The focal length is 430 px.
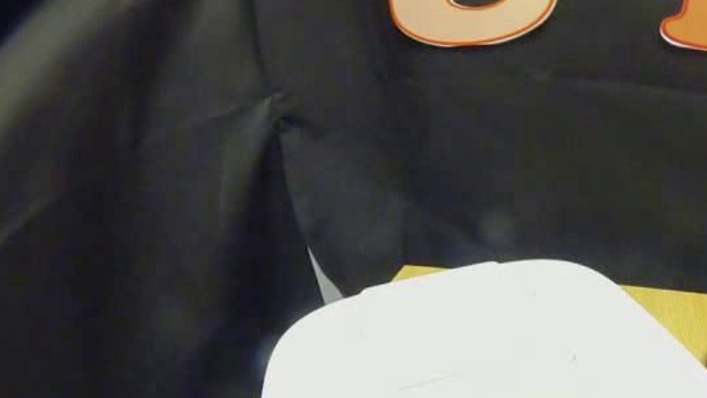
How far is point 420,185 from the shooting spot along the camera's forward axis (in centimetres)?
76.8

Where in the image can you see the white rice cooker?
[496,373]

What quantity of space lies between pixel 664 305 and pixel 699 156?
238mm

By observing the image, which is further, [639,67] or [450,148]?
[450,148]

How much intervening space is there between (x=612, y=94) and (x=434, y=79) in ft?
0.924

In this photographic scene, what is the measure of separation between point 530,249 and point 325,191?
45.5 cm

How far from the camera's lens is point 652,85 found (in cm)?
43.8

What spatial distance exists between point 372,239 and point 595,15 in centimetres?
64.6

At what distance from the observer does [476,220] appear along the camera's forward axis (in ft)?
2.274

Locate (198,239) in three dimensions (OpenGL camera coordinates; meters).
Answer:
(-0.291, -0.060, -0.749)

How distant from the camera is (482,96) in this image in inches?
24.13

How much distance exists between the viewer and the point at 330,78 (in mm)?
809

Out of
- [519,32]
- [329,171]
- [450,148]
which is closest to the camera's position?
[519,32]

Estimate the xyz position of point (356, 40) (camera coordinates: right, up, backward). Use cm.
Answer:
(-2.5, 34.0, -75.9)

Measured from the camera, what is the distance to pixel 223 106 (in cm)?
78.6

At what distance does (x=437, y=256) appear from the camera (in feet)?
2.630

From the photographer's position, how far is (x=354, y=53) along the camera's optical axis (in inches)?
30.32
